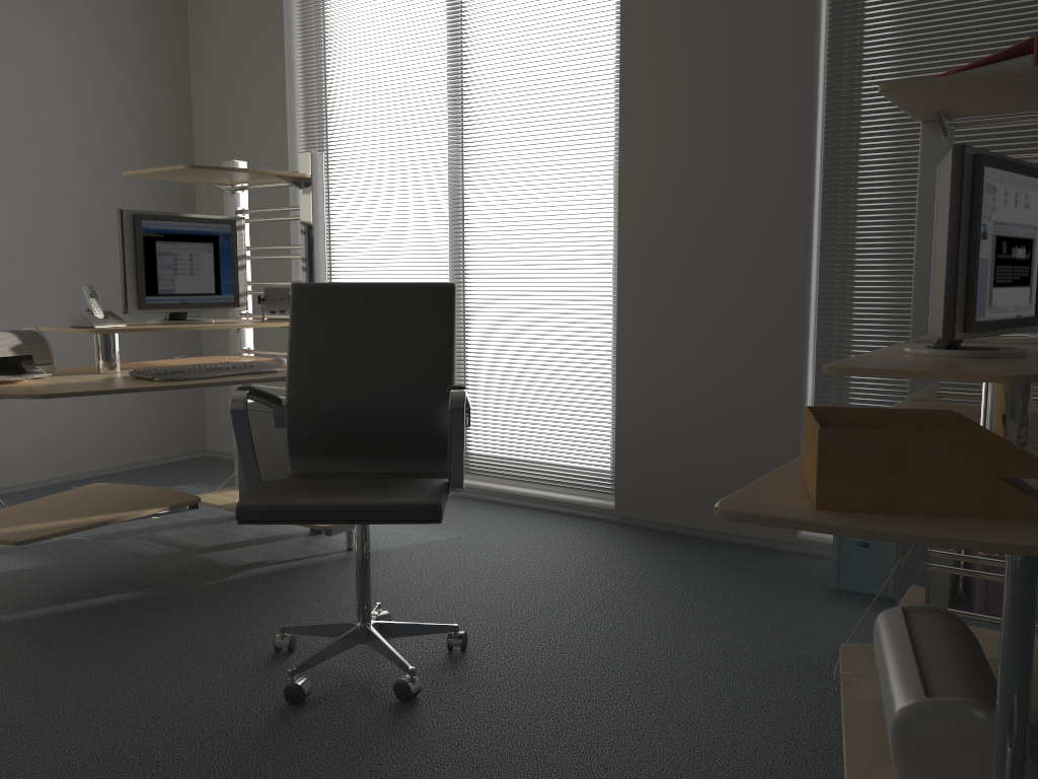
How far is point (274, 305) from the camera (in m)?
3.582
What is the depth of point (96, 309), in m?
3.137
